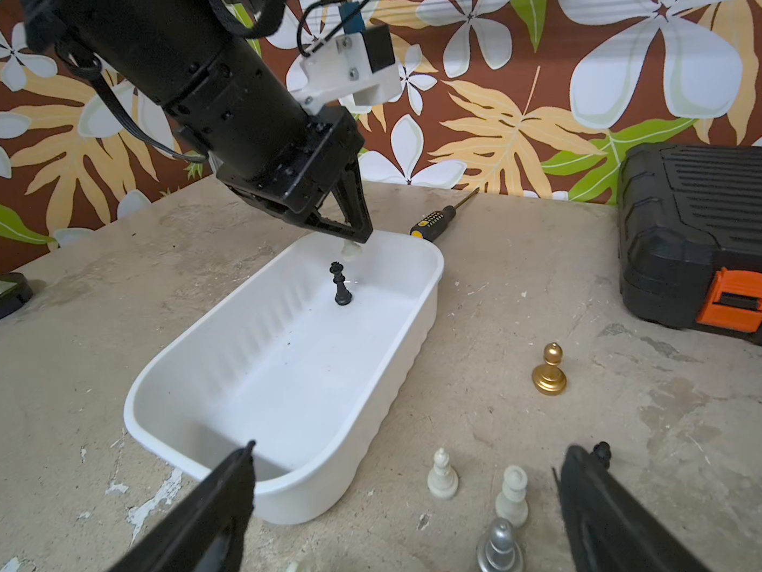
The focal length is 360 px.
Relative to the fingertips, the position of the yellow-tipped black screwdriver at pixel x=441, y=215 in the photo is higher.
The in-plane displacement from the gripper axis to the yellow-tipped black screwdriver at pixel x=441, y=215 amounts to 4 cm right and 8 cm down.
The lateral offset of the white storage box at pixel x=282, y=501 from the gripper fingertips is 7 cm left.
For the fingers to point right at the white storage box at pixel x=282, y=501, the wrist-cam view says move down.
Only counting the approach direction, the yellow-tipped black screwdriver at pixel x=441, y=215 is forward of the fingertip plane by 39 cm.
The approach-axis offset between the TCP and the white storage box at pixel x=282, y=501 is 6 cm.
